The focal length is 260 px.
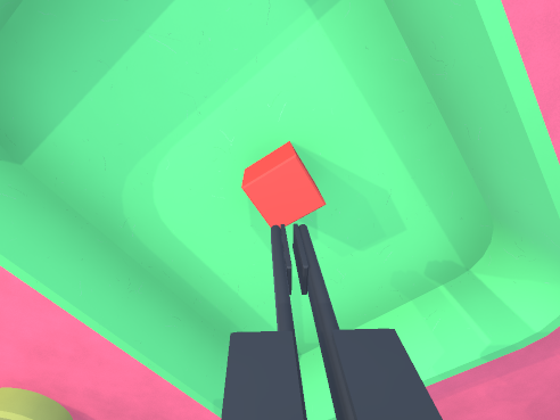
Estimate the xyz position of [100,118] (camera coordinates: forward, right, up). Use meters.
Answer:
(0.124, -0.093, 0.047)

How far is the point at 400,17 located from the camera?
111 mm

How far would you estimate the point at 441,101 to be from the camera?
0.424 ft

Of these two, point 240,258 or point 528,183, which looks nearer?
point 528,183

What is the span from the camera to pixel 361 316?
0.200m

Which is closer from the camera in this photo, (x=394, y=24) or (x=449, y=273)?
(x=394, y=24)

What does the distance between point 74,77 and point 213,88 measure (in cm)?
6.8

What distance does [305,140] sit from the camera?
5.43 inches

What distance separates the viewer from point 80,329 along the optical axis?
0.195 m

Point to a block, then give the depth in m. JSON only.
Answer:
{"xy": [281, 187], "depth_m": 0.118}

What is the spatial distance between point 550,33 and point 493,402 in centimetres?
29.2

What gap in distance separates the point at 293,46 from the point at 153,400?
0.301 meters

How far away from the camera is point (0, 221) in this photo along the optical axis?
0.110m

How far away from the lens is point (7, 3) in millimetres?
96

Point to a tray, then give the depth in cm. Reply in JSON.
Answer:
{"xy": [196, 73], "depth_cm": 11.9}

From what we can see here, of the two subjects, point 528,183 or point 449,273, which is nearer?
point 528,183

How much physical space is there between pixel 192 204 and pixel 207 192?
0.012m

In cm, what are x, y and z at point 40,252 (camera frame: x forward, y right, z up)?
(11.9, -11.7, -2.0)

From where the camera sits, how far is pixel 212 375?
0.171 meters
